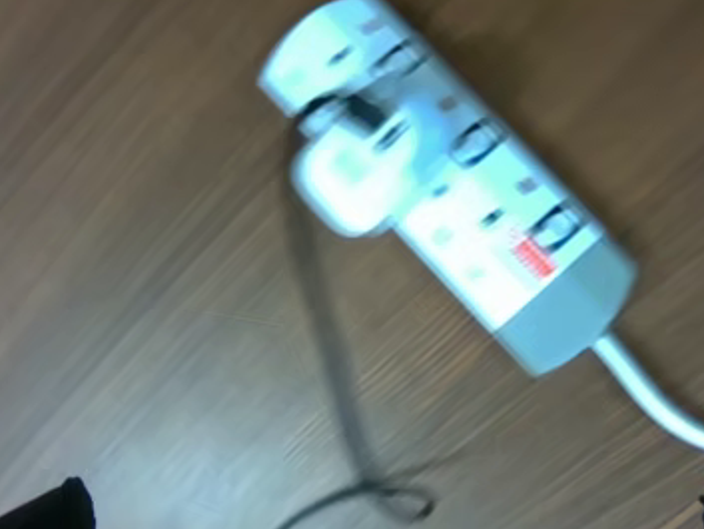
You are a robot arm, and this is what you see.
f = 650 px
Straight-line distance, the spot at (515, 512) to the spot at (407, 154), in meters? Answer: 0.188 meters
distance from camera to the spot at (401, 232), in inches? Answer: 13.2 inches
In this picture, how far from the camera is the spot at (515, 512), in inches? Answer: 12.6 inches
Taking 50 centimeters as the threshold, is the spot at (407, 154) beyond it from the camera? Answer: no
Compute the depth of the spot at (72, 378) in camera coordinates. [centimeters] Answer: 41.2 centimeters
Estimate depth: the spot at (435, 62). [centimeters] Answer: 30.9 centimeters
